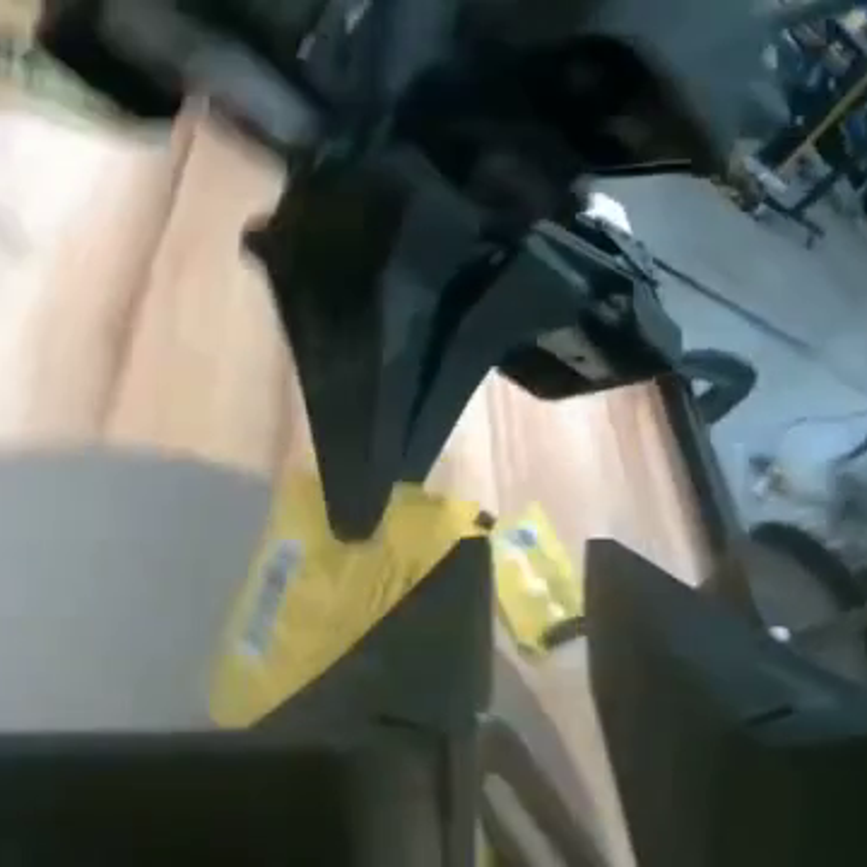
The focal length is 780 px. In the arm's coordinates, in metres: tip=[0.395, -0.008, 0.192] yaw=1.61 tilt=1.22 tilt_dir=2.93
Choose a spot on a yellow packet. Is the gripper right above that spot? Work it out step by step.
Yellow packet: at (326, 586)
Where the gripper would land: below the image
Gap right in the image ≈ -0.005 m
Gap up in the image ≈ 0.036 m
Image right, in the arm's axes = (cos(yaw), sin(yaw)) = (cos(1.61), sin(1.61)) = (-0.039, 0.999)
Image up, in the arm's axes = (-sin(yaw), cos(yaw)) = (-0.999, -0.039)
Move = gap right · image right + gap up · image up = -0.005 · (-0.039, 0.999) + 0.036 · (-0.999, -0.039) = (-0.036, -0.006) m
New position = tip + move = (0.395, -0.008) + (-0.036, -0.006) = (0.359, -0.014) m
Distance to move = √((-0.036)² + (-0.006)²) = 0.036 m
Lined up (within 0.02 m)? 0.036 ≥ 0.02, so no
